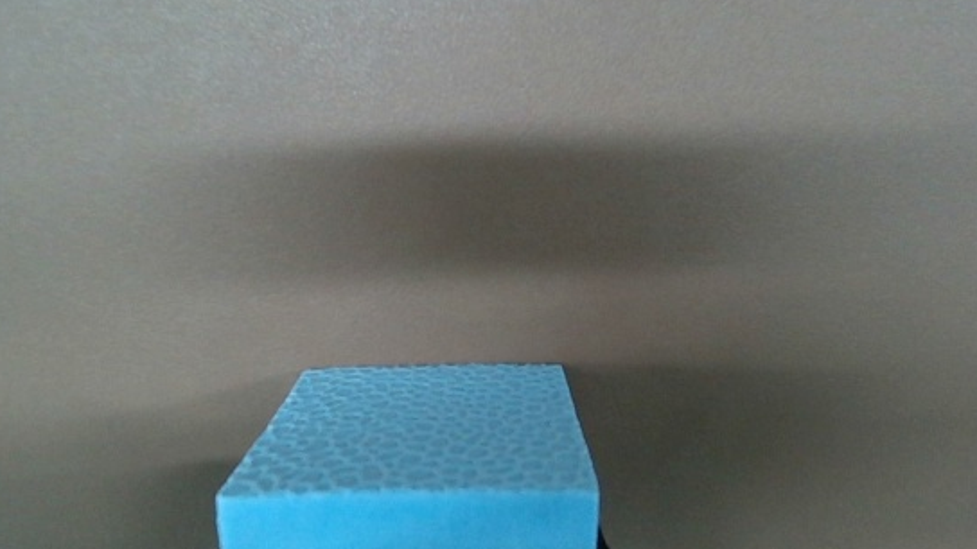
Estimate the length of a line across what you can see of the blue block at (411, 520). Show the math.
Actual size ≈ 5.7 cm
Edge pixels: (218, 520), (597, 520)
Size in the image = 597 - 218 = 379 px
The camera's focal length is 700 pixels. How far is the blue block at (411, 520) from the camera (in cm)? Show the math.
Distance = focal length × actual size / size in the image = 700 × 5.7 / 379 = 10.5 cm
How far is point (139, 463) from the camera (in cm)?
16.3
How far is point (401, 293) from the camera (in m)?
0.15
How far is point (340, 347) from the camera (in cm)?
15.7
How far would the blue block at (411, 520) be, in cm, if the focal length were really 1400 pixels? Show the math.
Distance = focal length × actual size / size in the image = 1400 × 5.7 / 379 = 21.1 cm
